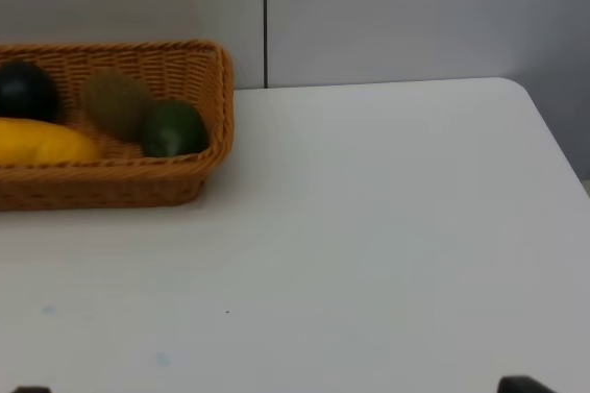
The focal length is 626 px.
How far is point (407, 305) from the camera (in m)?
0.44
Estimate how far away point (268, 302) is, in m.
0.44
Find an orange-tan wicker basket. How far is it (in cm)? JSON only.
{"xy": [220, 116], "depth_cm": 49.6}
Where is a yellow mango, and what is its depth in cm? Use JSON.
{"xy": [18, 142], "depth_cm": 48.8}
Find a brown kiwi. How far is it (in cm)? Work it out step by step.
Location: (116, 99)
Edge pixels: (103, 130), (124, 74)
Size in the image = √((124 - 103)² + (130 - 74)²) = 60 px
True size ≈ 5.3 cm
Depth = focal length · true size / size in the image = 626 · 5.3 / 60 = 55.3 cm
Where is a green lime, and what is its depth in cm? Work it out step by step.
Location: (174, 127)
Edge pixels: (141, 128), (205, 128)
Size in the image = 205 - 141 = 64 px
True size ≈ 5.2 cm
Depth = focal length · true size / size in the image = 626 · 5.2 / 64 = 50.9 cm
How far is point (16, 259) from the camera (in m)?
0.48
